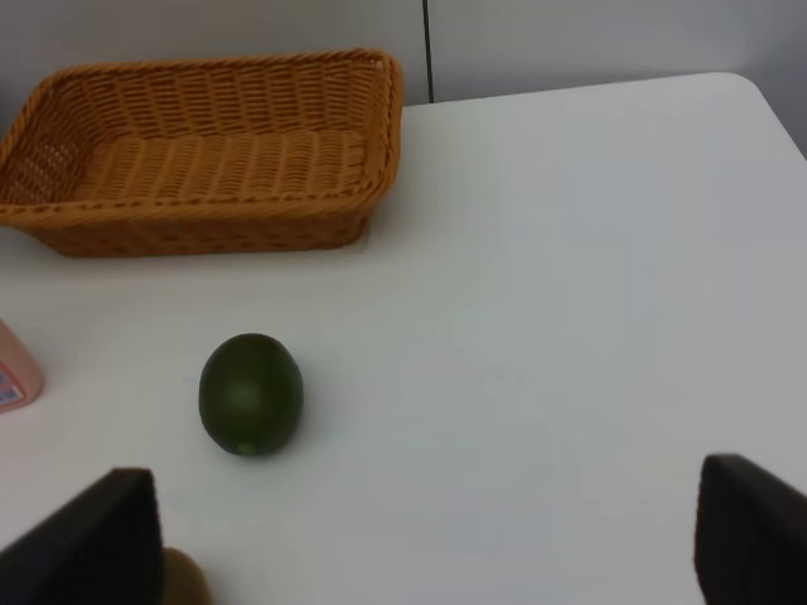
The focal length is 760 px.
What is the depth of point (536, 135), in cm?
62.3
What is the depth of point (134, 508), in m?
0.110
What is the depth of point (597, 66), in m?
0.669
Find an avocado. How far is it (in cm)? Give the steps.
Pixel: (252, 392)
Opposite edges: (251, 334), (251, 456)
Span in the image = 456 - 334 = 122 px
Physical span ~ 7.0 cm
Distance = focal length * physical span / span in the image = 760 * 7.0 / 122 = 43.6 cm
